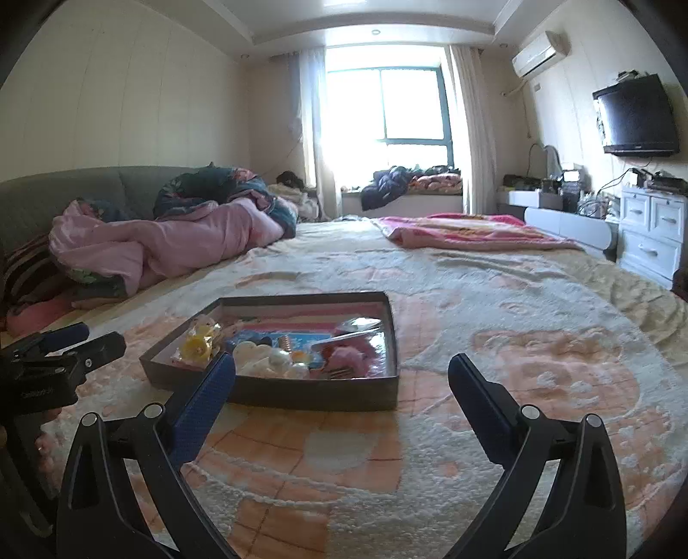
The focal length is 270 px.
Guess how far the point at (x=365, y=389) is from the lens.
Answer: 0.21 m
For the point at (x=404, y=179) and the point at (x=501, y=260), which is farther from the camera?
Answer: the point at (x=404, y=179)
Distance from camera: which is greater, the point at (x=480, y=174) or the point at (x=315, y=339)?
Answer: the point at (x=480, y=174)
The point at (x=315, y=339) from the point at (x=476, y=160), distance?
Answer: 2.87 m
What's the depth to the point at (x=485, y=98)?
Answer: 2.12 m
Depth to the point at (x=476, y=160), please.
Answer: 2.36 m
